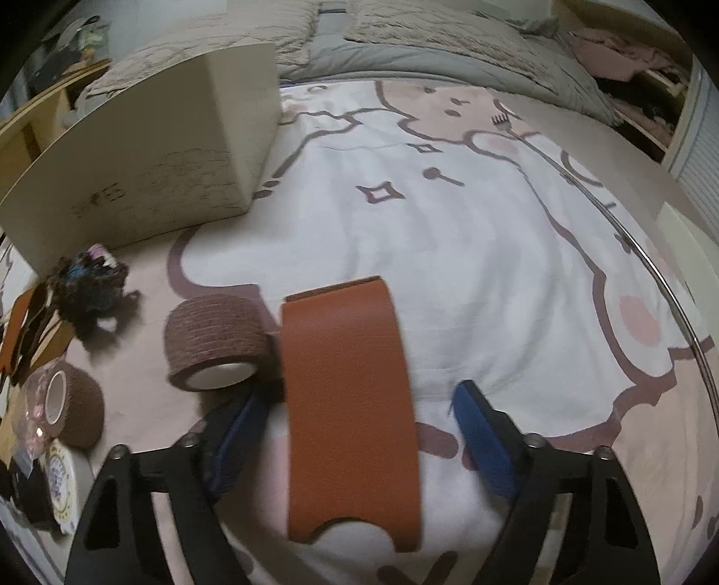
**How much farther into the scene does point [487, 205] lie than point [571, 323]? Round it.**
about 6 cm

**What's the range from the camera to point [466, 490]? Round it.**
about 8 cm

**Seen from the camera, which is farther off, point [583, 211] or point [584, 280]?**
point [583, 211]

**Please report the distance between the lens and point [300, 74]. Round it.**
about 55 cm

**Can you tell how far point [460, 256] is from the camera? Round it.**
about 15 cm

